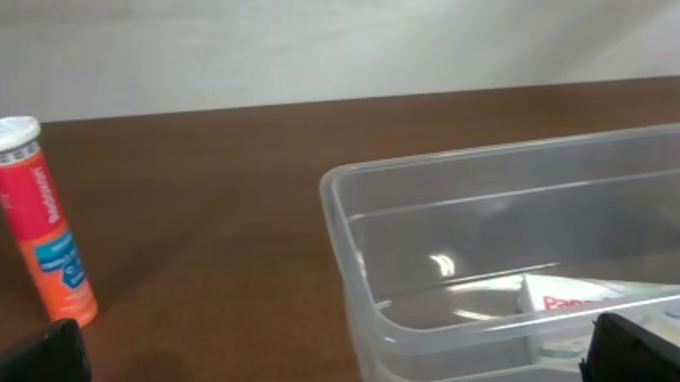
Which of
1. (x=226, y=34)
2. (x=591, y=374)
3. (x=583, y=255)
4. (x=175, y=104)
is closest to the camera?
(x=591, y=374)

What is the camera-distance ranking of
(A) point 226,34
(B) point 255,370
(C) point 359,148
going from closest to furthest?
1. (B) point 255,370
2. (C) point 359,148
3. (A) point 226,34

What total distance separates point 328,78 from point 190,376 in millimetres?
408

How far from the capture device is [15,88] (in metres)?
0.590

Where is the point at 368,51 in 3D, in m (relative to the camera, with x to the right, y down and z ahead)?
(0.034, -0.167, 0.610)

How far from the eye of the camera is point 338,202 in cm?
26.4

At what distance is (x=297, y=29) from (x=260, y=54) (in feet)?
0.172

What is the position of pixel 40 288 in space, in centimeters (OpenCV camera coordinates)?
(-18.3, 6.0, 31.9)

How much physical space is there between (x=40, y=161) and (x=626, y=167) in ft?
1.141

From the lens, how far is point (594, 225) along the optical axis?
0.349m

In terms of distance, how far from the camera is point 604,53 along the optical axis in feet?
2.100

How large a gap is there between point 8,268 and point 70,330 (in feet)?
1.174

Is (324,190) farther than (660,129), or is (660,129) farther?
(660,129)

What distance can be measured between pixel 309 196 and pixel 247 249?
0.083 meters

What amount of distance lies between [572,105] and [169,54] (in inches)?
18.55

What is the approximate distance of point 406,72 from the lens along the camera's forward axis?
628 mm

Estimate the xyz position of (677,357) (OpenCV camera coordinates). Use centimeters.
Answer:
(4.9, 2.4, 7.5)

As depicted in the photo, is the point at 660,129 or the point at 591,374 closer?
the point at 591,374

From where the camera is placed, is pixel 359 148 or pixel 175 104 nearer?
pixel 359 148

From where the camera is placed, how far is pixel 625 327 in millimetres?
86

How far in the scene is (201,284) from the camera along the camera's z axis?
0.366 m

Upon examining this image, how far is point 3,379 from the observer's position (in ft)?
0.243

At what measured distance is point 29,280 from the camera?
377mm
